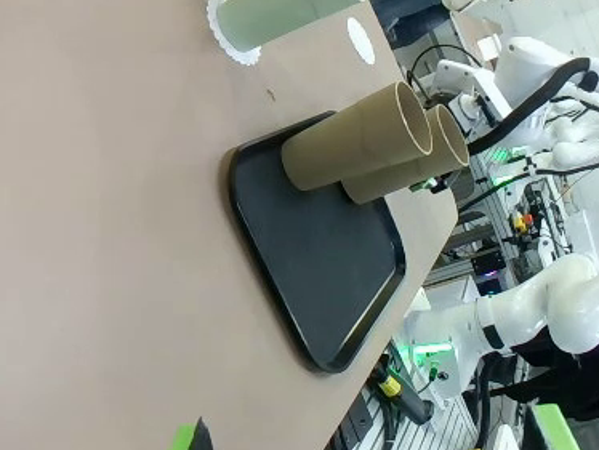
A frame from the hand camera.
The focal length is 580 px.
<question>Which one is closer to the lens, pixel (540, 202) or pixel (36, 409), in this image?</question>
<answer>pixel (36, 409)</answer>
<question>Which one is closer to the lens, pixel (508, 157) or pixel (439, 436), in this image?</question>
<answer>pixel (439, 436)</answer>
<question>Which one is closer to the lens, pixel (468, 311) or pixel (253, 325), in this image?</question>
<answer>pixel (253, 325)</answer>
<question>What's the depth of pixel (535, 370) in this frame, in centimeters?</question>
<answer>298.6</answer>
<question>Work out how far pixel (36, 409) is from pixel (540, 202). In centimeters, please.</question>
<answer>296.1</answer>
